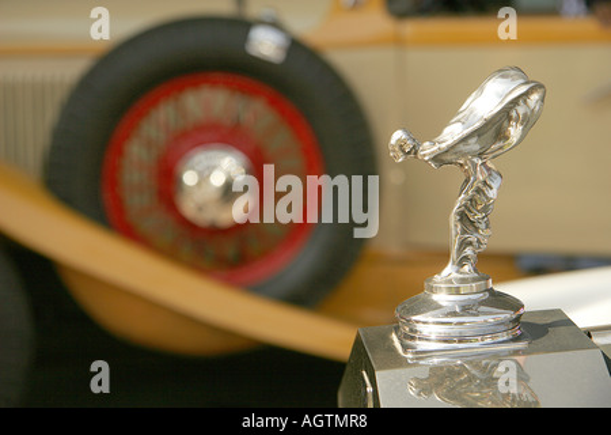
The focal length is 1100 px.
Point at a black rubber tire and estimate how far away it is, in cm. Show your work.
Location: (216, 56)
Edge pixels: (80, 80), (365, 178)
Size in pixels = √((365 − 80)² + (178 − 80)²) = 301 px
Real size ≈ 67.4 cm
Distance = focal length × real size ÷ size in pixels = 1100 × 67.4 ÷ 301 = 246.3 cm
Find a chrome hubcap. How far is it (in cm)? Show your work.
Location: (209, 184)
Edge pixels: (196, 224), (223, 144)
Size in pixels = √((223 − 196)² + (224 − 144)²) = 84 px
Real size ≈ 19.1 cm
Distance = focal length × real size ÷ size in pixels = 1100 × 19.1 ÷ 84 = 250.1 cm
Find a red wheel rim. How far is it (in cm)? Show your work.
Location: (193, 129)
Edge pixels: (136, 102), (296, 254)
Size in pixels = √((296 − 136)² + (254 − 102)²) = 221 px
Real size ≈ 50.9 cm
Distance = focal length × real size ÷ size in pixels = 1100 × 50.9 ÷ 221 = 253.3 cm
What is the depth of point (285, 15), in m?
2.70
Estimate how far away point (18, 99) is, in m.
2.81
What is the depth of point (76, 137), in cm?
246.4
